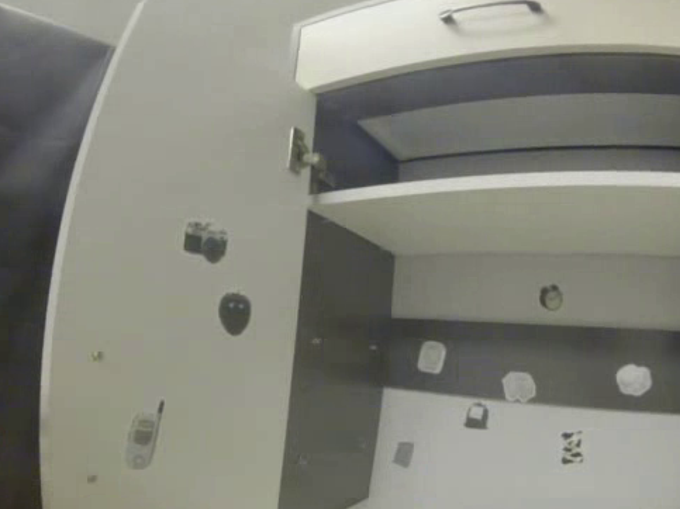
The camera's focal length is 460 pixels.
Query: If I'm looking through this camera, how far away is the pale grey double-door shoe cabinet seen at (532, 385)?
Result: 582 millimetres
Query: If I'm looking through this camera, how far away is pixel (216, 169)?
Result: 380 millimetres
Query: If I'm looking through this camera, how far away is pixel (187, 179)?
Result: 351 millimetres
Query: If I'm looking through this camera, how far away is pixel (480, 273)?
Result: 675 millimetres
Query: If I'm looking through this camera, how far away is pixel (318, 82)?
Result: 503 millimetres
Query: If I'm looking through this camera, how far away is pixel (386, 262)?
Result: 730 millimetres
